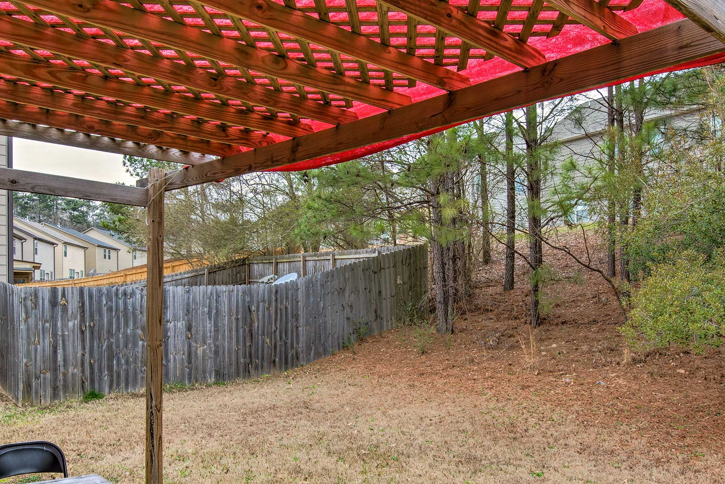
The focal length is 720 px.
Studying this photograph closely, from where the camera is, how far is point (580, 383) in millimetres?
8320

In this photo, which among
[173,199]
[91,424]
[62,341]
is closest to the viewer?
[91,424]

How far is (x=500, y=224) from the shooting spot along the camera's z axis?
9869 millimetres

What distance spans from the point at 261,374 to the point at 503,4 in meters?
8.95

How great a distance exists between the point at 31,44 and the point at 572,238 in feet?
43.3

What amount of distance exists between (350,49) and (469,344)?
8388mm

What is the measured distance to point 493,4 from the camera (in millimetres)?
2515

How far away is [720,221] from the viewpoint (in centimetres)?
683

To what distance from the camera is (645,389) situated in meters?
7.82

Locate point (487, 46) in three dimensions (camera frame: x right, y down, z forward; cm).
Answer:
(44, -69, 262)

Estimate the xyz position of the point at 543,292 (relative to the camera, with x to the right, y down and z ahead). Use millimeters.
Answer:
(2802, 815, 11121)

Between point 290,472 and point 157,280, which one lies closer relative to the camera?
point 157,280

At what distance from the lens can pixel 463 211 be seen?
33.6 ft

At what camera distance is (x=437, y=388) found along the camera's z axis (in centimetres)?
888

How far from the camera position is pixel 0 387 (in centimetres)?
912

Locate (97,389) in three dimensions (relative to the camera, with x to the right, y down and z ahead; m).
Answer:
(-3.38, 1.89, 9.05)

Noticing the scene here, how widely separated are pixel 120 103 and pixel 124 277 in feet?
56.8

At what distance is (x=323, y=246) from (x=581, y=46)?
15860 millimetres

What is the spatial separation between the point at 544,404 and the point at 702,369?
2.01 metres

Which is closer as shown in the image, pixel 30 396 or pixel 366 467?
pixel 366 467

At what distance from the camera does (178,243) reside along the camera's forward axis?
19.2 m

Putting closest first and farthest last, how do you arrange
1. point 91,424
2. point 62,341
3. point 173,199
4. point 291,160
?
point 291,160
point 91,424
point 62,341
point 173,199

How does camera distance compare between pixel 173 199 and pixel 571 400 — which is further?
pixel 173 199
